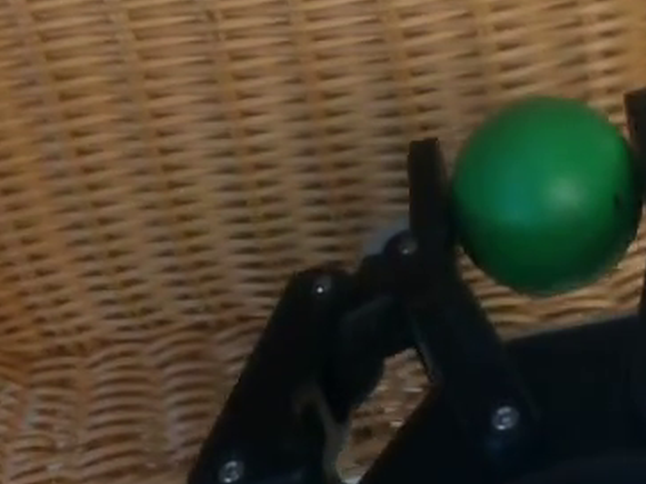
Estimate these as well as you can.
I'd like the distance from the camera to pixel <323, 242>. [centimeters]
33.6
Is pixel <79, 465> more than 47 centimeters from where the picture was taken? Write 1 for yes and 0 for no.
0
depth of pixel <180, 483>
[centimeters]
31.4
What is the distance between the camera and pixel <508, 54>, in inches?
12.2
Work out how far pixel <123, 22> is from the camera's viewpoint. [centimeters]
31.3
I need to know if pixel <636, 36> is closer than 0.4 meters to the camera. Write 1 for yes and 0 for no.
1
